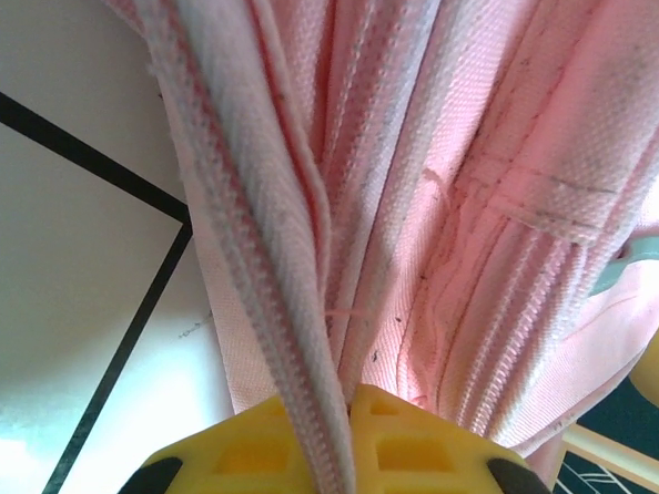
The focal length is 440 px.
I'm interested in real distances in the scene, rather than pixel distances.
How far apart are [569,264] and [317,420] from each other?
6.6cm

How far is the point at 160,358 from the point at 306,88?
2.82 inches

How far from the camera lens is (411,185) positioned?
0.271 ft

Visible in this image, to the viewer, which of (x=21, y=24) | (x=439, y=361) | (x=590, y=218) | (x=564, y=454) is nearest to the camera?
(x=21, y=24)

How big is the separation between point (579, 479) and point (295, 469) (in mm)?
767

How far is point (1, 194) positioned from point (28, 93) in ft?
0.05

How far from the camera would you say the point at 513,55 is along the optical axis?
9.3 centimetres

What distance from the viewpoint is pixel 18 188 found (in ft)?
0.23

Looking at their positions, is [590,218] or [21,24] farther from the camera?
[590,218]

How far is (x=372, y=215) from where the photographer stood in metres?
0.08

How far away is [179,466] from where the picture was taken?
6.2cm

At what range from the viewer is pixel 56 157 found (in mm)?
73

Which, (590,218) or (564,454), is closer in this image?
(590,218)

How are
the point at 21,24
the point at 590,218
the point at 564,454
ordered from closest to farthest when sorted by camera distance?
the point at 21,24 < the point at 590,218 < the point at 564,454

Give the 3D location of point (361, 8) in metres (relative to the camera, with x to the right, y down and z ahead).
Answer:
(0.005, -0.037, 0.068)

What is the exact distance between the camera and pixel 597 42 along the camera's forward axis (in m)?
0.08

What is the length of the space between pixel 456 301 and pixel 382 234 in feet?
0.11

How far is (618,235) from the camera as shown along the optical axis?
0.297 ft

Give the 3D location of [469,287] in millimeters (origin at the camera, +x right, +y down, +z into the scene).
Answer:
(33, 10, 103)

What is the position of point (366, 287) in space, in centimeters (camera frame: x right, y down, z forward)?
(0.7, 0.8, 8.9)

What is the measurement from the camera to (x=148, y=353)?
0.10m

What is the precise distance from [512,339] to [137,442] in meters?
0.09

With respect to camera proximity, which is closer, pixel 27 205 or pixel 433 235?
pixel 27 205
